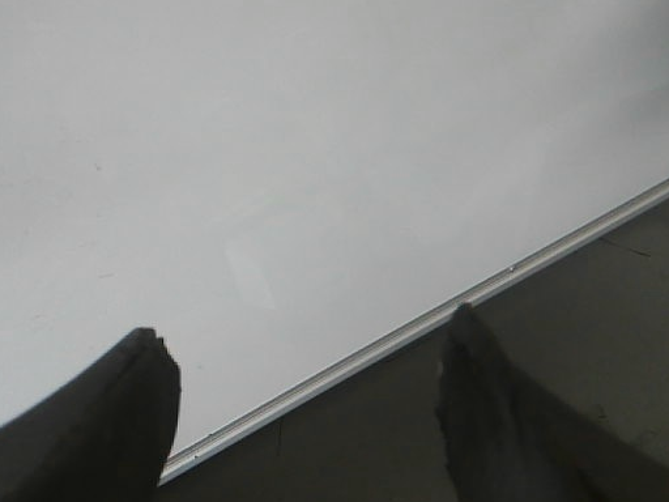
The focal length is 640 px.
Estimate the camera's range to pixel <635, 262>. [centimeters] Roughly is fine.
Roughly 127 cm.

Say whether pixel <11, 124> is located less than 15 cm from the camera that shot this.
No.

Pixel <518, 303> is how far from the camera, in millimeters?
Roughly 1244 mm.

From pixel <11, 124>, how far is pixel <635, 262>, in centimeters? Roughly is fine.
Roughly 120 cm.

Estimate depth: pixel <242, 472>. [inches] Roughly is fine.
Roughly 46 in.

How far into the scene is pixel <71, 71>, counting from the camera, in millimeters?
Roughly 330 mm.

